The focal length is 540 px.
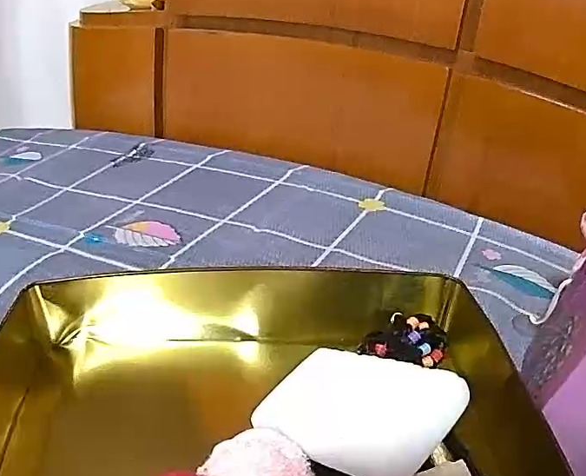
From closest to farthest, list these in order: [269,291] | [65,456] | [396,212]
[65,456] → [269,291] → [396,212]

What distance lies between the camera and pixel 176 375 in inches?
12.06

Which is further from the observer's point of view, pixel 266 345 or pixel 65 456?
pixel 266 345

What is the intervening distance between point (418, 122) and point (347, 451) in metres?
0.440

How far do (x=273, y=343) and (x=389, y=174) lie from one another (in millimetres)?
333

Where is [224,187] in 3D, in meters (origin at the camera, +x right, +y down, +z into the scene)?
(-0.071, -0.055, 0.558)

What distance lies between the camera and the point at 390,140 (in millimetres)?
594

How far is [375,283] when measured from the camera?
328 millimetres

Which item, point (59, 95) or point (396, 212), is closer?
point (396, 212)

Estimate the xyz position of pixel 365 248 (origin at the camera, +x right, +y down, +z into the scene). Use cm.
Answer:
(6.1, 0.9, 45.3)

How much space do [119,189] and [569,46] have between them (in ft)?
1.567

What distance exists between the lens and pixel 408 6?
52.5 centimetres

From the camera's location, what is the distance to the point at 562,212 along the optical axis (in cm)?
52.6

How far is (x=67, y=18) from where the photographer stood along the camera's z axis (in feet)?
4.687

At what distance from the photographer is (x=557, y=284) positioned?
0.435m

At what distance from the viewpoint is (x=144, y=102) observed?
737mm

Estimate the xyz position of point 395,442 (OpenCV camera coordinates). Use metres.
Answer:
(0.041, 0.081, 0.198)

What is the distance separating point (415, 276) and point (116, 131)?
60.7 centimetres

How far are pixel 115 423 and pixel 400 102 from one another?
44.5 cm

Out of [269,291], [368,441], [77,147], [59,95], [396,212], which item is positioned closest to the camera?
[368,441]

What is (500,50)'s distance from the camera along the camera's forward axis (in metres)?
0.499

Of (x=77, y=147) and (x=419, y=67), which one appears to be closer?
(x=419, y=67)

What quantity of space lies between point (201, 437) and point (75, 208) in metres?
0.335
